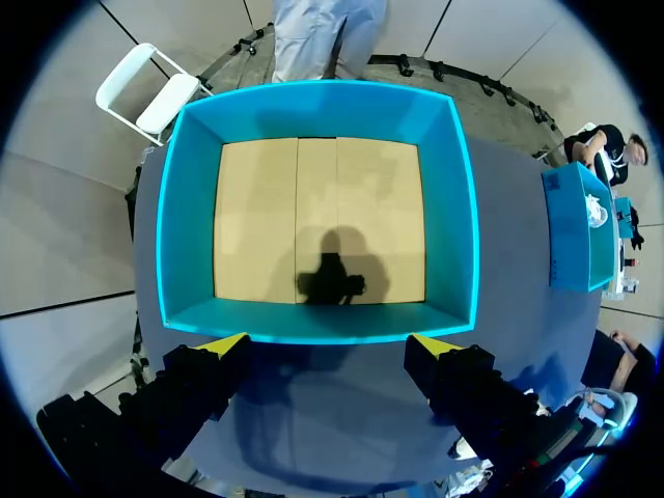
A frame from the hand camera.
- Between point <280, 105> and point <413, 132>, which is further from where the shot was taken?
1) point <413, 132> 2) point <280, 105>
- 1
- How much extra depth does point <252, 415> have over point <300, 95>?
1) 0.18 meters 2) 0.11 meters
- 2
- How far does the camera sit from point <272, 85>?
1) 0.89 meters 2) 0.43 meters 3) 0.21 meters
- 3
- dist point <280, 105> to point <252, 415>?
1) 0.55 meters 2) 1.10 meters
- 1
